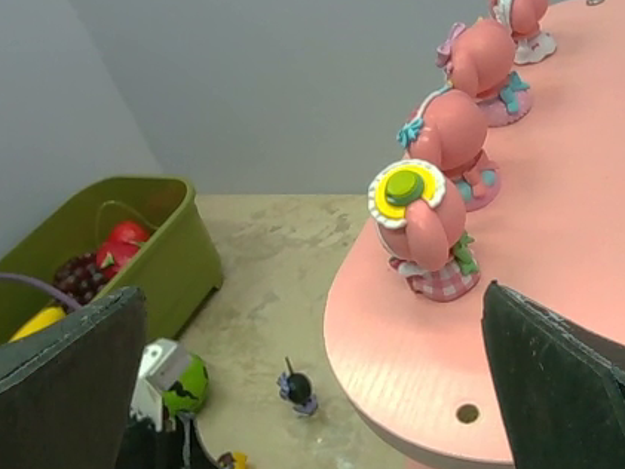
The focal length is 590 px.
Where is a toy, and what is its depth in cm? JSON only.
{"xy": [417, 214], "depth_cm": 22.7}
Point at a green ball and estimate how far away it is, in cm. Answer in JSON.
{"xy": [187, 395], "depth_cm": 70.1}
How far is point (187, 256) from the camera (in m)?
0.834
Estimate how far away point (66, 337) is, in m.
0.106
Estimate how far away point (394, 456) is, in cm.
60.4
